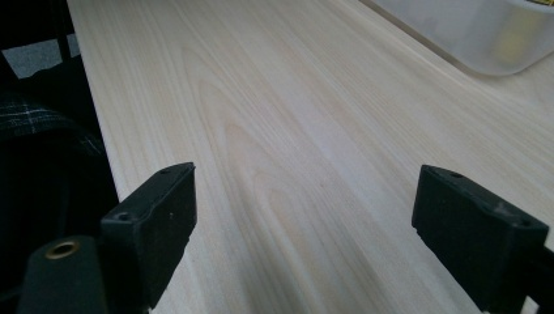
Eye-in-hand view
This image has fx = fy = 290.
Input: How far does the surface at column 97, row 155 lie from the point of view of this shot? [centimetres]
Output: Its depth is about 24.6 cm.
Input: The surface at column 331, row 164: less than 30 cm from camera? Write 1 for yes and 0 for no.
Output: 1
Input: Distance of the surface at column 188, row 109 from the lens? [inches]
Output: 7.0 in.
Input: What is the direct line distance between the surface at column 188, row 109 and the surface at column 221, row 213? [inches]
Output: Approximately 2.9 in.
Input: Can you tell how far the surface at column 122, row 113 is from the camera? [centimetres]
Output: Maybe 17.8 cm.
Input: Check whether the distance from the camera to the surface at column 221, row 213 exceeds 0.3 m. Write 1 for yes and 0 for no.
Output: 0
